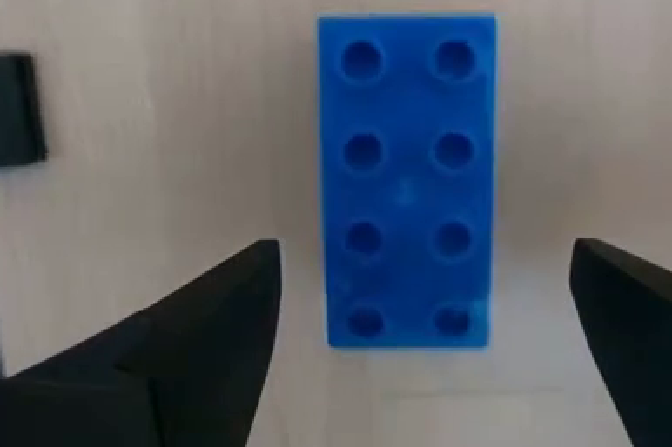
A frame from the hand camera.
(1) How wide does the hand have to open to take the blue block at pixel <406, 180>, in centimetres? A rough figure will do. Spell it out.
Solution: Three centimetres
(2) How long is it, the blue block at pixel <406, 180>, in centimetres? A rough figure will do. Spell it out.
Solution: Six centimetres
